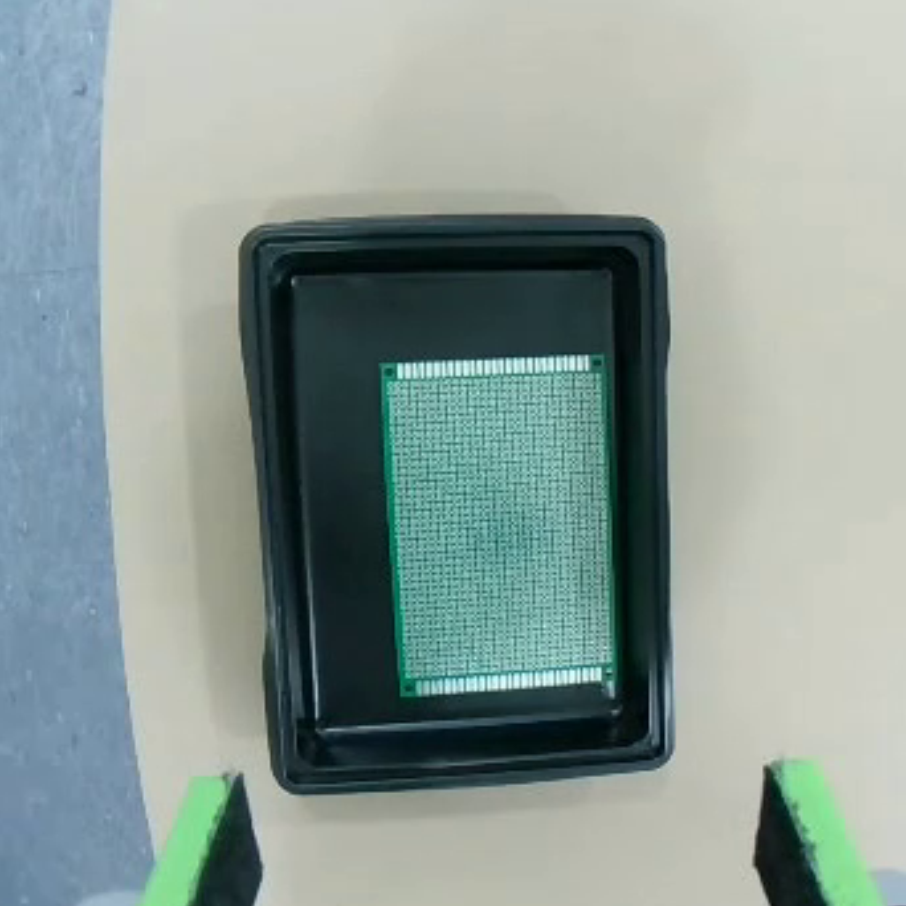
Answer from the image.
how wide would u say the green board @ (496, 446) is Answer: 7.8 centimetres.
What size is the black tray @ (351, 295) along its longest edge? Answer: 18.9 centimetres.
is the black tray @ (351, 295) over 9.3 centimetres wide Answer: Yes.
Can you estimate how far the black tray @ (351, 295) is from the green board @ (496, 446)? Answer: 7.3 centimetres.
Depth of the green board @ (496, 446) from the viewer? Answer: 33.5 centimetres.
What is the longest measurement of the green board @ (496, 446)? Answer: 11.8 centimetres.
